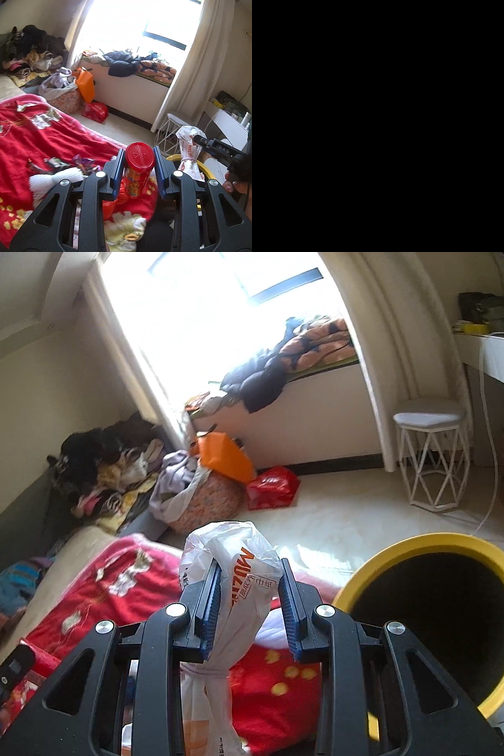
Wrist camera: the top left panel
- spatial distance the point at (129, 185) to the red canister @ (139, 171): 3.7 cm
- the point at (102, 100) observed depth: 172.7 cm
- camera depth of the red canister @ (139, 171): 9.7 cm
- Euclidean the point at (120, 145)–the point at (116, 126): 107.8 cm
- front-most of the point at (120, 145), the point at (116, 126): the point at (120, 145)
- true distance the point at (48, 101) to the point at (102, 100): 79.4 cm
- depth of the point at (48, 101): 119.4 cm
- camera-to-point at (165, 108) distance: 124.1 cm
